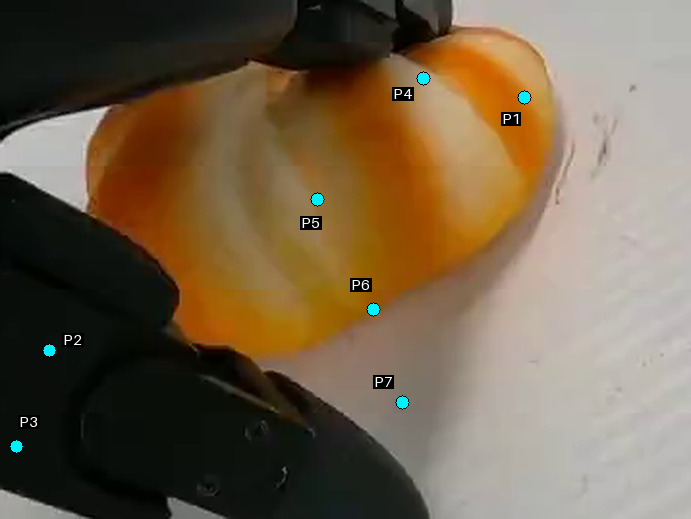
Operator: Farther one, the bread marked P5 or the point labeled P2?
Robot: the bread marked P5
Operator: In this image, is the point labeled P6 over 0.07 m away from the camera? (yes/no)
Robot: yes
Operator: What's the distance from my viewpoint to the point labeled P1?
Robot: 0.155 m
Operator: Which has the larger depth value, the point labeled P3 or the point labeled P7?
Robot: the point labeled P7
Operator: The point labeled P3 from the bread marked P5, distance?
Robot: 0.076 m
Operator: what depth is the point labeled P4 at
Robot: 0.146 m
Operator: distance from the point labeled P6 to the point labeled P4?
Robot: 0.046 m
